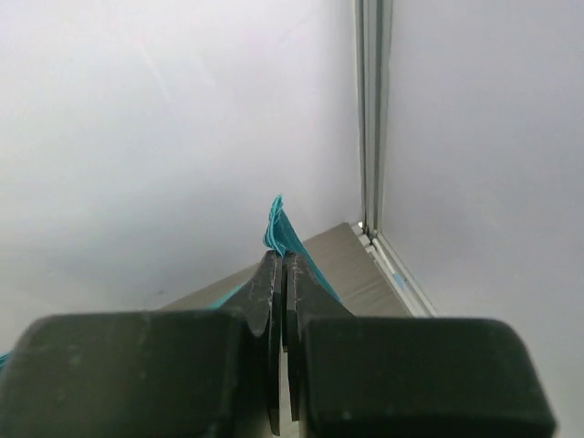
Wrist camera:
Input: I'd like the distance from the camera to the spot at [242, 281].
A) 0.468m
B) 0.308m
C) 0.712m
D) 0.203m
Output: C
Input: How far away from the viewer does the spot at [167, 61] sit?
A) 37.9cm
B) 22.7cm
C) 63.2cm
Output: A
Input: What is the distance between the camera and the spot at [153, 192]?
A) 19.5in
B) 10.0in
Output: A
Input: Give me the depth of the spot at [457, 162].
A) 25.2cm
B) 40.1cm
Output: B
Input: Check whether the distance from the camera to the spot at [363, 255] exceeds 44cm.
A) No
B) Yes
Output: B
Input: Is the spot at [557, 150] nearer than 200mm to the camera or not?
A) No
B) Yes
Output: A
